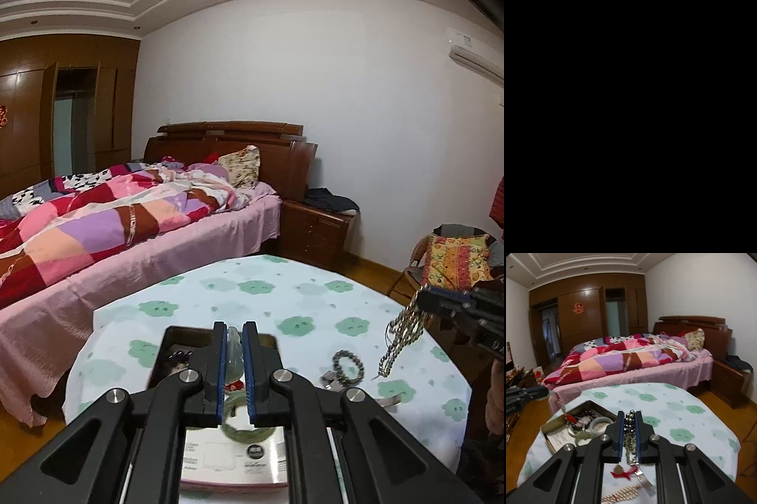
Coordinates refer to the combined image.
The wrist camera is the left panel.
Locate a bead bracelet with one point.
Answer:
[348, 367]

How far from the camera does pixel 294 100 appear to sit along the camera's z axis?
1767mm

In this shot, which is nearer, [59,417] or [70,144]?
[59,417]

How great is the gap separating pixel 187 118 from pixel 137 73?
1.51 metres

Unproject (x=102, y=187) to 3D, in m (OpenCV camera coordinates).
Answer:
(-0.762, -0.350, 1.032)

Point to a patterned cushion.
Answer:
[458, 260]

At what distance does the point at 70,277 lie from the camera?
2.051 feet

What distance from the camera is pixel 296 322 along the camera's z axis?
0.39 m

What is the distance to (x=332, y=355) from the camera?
32.5 cm

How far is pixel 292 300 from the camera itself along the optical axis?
0.44 metres

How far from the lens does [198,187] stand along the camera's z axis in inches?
56.37

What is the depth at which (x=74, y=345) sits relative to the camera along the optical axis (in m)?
0.61

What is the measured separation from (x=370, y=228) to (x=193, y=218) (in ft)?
4.72

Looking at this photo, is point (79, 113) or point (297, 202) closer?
point (297, 202)

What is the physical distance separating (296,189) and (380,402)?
5.607ft

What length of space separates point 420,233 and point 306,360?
1865mm

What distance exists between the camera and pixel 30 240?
1.953ft

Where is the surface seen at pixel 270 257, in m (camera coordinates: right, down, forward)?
(0.044, 0.013, 0.568)

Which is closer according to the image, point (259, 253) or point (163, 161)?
point (259, 253)

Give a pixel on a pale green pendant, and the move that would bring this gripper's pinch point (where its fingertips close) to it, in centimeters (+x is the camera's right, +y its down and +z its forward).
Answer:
(234, 360), offset (0.2, 1.3, -1.4)
